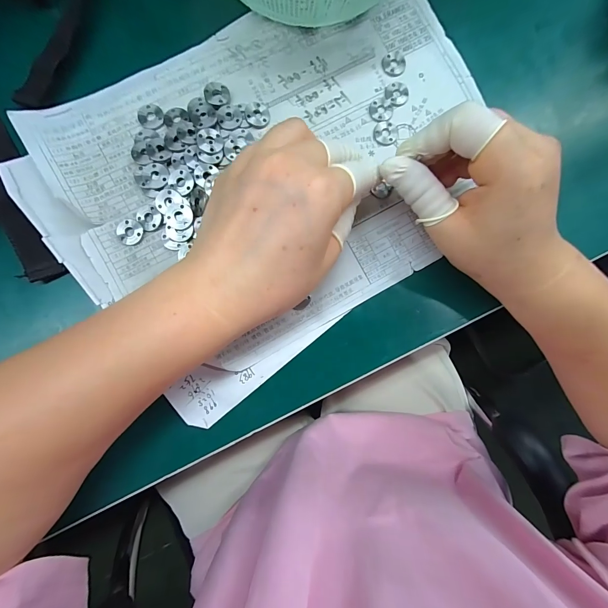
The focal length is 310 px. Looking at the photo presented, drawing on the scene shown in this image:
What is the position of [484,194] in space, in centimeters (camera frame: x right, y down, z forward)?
(9.1, -5.5, 15.5)

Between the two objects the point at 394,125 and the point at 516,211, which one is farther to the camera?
the point at 394,125

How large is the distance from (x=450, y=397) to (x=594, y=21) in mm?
388

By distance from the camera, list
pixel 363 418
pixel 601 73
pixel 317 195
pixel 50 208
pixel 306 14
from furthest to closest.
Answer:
pixel 363 418 > pixel 601 73 > pixel 306 14 > pixel 50 208 > pixel 317 195

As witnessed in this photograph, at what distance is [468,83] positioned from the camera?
0.22 metres

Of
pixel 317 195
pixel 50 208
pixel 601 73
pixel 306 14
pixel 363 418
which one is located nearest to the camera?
pixel 317 195

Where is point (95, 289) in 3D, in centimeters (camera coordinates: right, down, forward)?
(-13.2, -0.9, 19.4)

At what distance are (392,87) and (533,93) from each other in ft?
0.36

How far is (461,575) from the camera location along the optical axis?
0.660ft

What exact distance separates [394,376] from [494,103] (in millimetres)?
311

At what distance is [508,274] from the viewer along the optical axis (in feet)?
0.58

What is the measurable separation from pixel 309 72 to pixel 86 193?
0.17 metres

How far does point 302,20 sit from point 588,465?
1.360ft

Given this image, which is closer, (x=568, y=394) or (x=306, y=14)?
(x=306, y=14)

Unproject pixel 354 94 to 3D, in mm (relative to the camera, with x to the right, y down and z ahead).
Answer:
(36, -150, 220)

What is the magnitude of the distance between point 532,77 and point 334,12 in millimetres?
155

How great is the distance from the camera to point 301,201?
135mm

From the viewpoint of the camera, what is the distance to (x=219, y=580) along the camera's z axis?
22.3cm

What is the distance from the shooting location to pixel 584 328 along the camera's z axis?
0.617 ft

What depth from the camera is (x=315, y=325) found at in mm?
208

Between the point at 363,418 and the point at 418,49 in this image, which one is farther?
the point at 363,418

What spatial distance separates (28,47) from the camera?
0.21m

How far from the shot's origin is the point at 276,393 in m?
0.20
